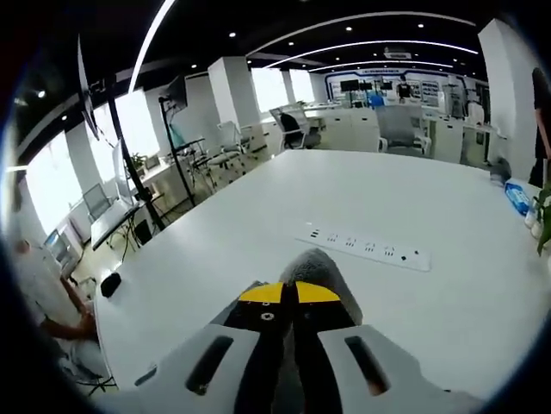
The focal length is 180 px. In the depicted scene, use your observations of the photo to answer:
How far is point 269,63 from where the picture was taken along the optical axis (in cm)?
465.8

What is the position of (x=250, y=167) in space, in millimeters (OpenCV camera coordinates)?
(-647, -659, 3422)

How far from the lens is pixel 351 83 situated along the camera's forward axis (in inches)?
172.89

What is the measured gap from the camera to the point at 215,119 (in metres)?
4.395

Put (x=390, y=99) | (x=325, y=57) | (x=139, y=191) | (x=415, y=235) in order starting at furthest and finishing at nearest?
(x=325, y=57)
(x=390, y=99)
(x=139, y=191)
(x=415, y=235)

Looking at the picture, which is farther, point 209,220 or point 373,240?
point 209,220

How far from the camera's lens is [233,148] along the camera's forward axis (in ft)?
9.874

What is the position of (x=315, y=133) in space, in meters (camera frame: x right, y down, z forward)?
(0.479, -1.042, 2.602)

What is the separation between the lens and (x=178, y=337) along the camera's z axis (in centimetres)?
21.7

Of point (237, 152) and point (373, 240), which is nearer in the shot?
point (373, 240)

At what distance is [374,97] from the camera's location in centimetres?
250.3

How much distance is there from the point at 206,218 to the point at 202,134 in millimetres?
4479

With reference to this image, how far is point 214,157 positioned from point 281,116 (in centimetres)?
143.2

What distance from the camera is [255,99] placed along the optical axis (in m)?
4.105

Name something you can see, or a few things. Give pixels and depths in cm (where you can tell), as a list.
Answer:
- grey towel (317, 264)
- blue bottle (518, 197)
- table (258, 207): 55.3 cm
- white power strip (364, 246): 33.3 cm

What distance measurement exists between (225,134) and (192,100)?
2075mm

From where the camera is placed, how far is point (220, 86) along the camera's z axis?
11.630 ft

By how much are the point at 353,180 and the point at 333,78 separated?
675.4cm
